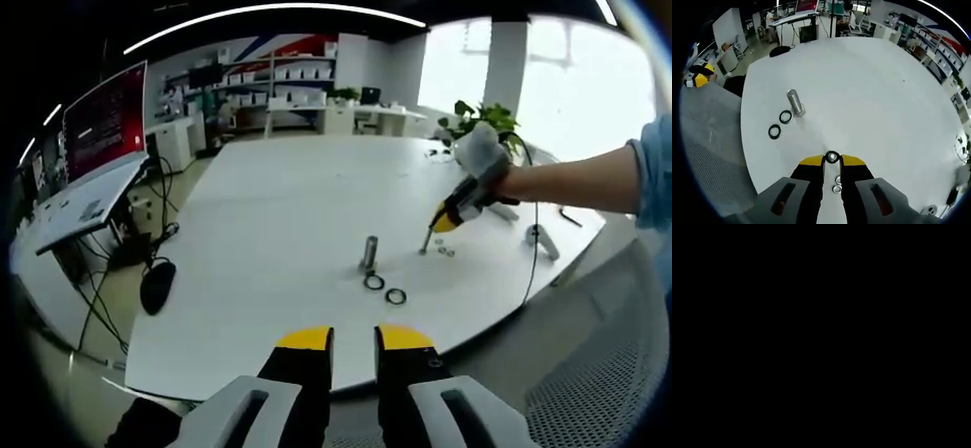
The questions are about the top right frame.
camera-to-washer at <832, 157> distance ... 12.0 cm.
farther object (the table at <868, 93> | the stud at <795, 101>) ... The table.
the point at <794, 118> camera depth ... 21.5 cm.
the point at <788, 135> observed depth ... 19.5 cm.
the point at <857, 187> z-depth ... 4.9 cm.
